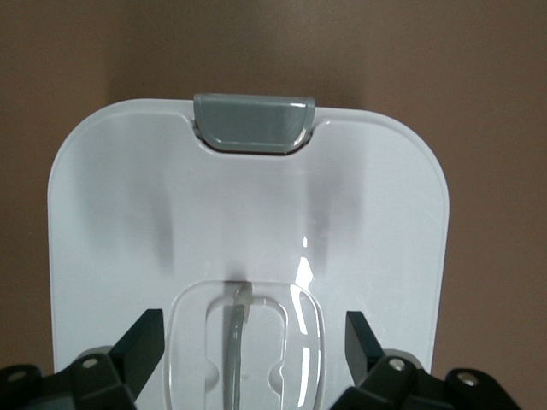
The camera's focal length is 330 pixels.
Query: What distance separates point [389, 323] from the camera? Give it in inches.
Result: Maybe 8.1 in.
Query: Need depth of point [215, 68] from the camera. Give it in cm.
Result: Depth: 27.7 cm.
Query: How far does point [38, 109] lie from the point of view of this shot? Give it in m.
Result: Its depth is about 0.281 m.
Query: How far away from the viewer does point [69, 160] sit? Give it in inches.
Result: 7.6 in, roughly.
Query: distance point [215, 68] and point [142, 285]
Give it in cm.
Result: Roughly 18.3 cm.
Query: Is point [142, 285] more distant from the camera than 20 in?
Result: no
